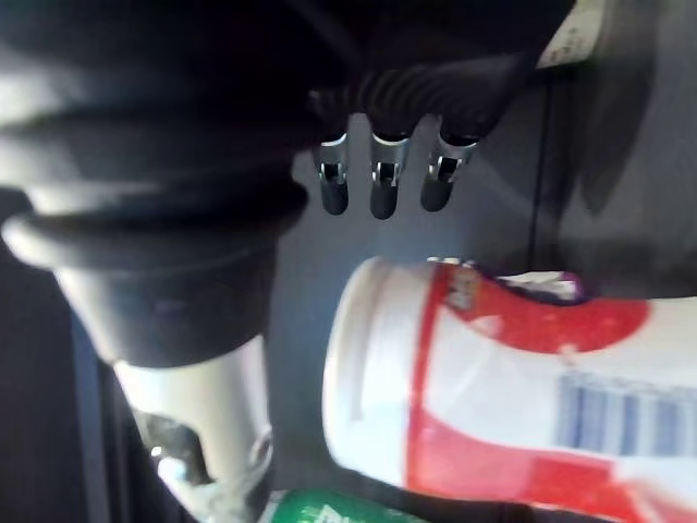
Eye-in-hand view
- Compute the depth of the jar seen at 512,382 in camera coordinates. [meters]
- 0.07 m.
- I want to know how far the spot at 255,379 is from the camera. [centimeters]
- About 8 cm from the camera.
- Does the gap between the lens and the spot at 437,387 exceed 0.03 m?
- Yes
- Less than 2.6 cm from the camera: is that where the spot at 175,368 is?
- No
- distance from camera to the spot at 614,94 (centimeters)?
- 15 cm from the camera.
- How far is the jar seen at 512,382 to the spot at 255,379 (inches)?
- It comes to 2 in.
